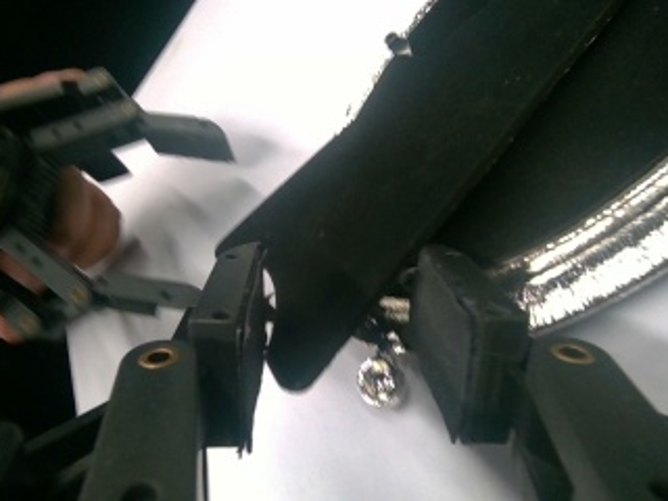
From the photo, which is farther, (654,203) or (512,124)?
(512,124)

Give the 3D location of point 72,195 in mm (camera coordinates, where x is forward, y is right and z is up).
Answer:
(218, -132, 28)

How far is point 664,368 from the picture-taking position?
0.09 m

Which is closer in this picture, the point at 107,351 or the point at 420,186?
the point at 420,186

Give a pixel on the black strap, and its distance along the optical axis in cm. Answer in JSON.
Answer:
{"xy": [401, 178], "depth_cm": 11.5}

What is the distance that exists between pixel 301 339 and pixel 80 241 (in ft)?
0.58

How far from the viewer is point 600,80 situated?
100 mm

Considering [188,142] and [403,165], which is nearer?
[403,165]

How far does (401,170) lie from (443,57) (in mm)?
44

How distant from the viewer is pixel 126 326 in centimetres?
24.5

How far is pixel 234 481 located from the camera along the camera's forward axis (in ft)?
0.46

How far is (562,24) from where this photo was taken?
0.11m

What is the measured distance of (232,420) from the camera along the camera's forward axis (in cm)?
7.3

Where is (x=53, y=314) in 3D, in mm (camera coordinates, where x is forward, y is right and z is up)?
(191, -124, -28)

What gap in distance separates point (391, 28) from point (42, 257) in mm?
177

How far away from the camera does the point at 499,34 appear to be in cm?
12.5

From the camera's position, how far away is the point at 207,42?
1.254ft
